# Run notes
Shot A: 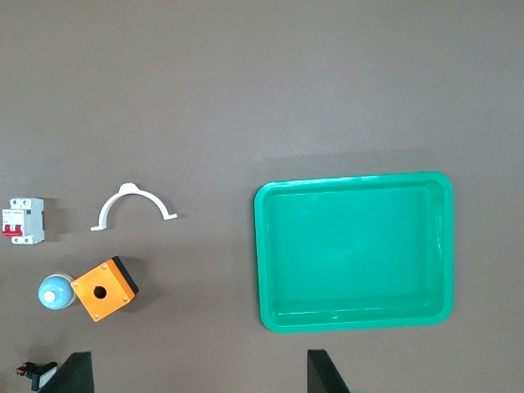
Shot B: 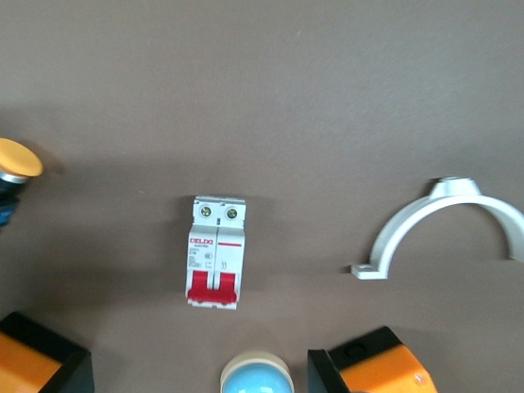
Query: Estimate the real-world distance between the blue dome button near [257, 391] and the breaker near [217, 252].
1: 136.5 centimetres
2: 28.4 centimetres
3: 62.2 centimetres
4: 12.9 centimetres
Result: 4
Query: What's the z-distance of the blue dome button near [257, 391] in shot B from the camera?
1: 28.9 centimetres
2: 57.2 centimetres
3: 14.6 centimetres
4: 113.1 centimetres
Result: 1
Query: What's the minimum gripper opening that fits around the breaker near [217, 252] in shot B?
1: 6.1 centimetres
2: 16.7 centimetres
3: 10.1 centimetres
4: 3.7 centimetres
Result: 4
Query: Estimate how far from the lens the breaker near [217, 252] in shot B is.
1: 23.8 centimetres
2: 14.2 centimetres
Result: 1
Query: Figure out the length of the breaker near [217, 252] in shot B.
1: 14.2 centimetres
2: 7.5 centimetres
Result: 2
